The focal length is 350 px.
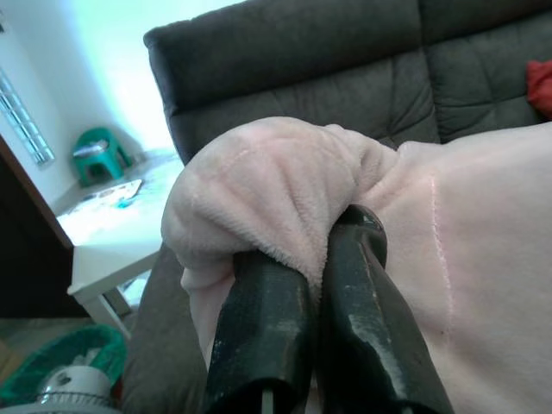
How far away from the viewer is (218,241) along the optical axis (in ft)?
0.242

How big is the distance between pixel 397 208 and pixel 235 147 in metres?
0.060

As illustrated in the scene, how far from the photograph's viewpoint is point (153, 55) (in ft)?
2.760

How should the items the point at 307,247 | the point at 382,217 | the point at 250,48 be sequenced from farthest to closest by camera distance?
1. the point at 250,48
2. the point at 382,217
3. the point at 307,247

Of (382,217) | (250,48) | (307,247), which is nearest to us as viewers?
(307,247)

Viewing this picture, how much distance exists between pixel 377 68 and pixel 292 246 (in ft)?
2.994

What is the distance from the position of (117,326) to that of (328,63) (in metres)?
0.986

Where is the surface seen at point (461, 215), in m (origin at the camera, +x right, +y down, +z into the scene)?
(0.052, 0.003, 0.100)

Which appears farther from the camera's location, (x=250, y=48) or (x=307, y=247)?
(x=250, y=48)

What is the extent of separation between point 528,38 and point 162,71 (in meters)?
0.908

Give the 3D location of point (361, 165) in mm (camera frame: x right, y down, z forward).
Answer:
(26, -12, 109)

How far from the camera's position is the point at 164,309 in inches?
19.02

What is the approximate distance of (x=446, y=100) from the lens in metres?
0.895

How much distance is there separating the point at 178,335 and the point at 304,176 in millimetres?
425

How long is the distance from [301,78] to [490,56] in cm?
47.8

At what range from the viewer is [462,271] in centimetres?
9.2

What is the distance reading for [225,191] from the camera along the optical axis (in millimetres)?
73

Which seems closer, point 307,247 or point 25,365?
point 307,247

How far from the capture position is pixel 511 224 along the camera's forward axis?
9.1 centimetres

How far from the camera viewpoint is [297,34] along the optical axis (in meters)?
0.818

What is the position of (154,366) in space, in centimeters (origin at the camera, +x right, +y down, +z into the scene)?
(-14.8, 19.3, 41.5)

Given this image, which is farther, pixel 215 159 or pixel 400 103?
pixel 400 103

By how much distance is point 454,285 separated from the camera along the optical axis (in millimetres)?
91
